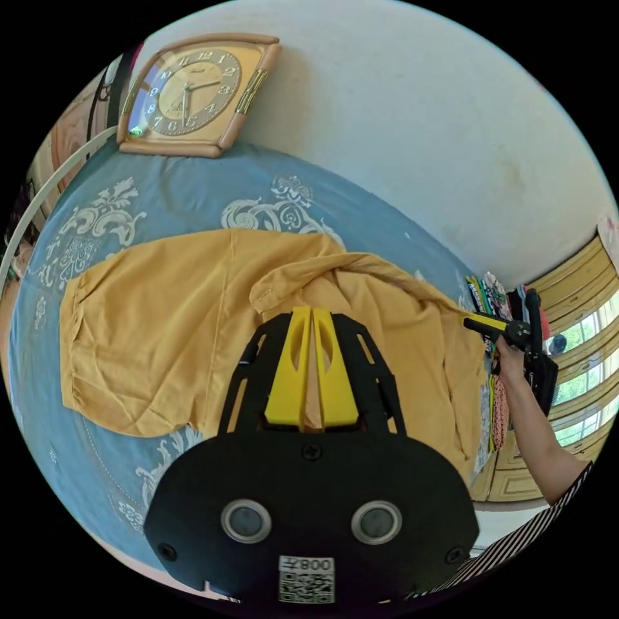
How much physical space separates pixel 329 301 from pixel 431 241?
682 mm

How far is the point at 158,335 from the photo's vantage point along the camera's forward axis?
7.10 inches

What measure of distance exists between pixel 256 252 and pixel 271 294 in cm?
8.6

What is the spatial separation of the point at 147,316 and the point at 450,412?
0.655 m

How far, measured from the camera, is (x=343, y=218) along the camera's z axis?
0.421m

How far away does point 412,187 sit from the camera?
512mm

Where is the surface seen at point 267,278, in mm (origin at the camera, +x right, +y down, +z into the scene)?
(-59, -51, 237)

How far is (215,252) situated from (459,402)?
26.45 inches

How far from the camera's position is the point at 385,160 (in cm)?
44.0

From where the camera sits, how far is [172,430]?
0.489ft

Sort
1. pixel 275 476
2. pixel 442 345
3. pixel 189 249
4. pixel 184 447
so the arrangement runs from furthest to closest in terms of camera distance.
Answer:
pixel 442 345
pixel 189 249
pixel 184 447
pixel 275 476

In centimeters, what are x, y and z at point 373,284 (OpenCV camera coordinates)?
(11.5, -5.8, 32.0)

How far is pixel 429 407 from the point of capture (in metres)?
0.327

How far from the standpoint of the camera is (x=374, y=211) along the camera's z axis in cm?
50.4

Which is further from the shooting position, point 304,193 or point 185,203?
point 304,193

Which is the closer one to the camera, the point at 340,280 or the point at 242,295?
the point at 242,295

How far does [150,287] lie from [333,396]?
275mm

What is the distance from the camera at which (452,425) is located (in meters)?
0.339

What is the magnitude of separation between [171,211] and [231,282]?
8.03 inches

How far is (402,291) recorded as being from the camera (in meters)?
0.352

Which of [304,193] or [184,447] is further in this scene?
[304,193]

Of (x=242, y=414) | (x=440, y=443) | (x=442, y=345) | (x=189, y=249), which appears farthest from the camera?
(x=442, y=345)

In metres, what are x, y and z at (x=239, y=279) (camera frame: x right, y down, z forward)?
(-0.101, -0.052, 0.243)
